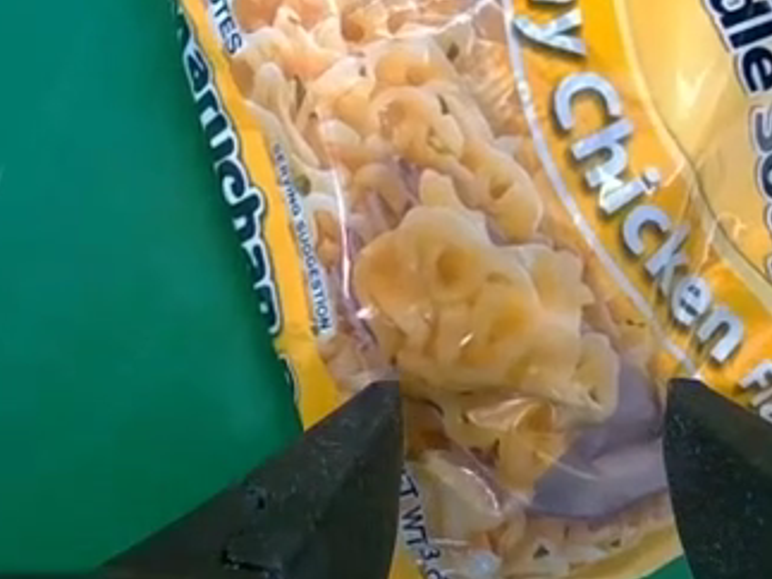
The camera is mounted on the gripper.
Is the yellow creamy chicken packet at (x=625, y=154) on the gripper's right or left side?
Options: right | left
right
To center the gripper's aim on the yellow creamy chicken packet at (x=625, y=154), which vertical direction in the camera picture?
Options: down | up
up
how far ahead of the gripper tips is the yellow creamy chicken packet at (x=625, y=154) along its axis
Options: 0.8 inches | 1.6 inches
0.8 inches
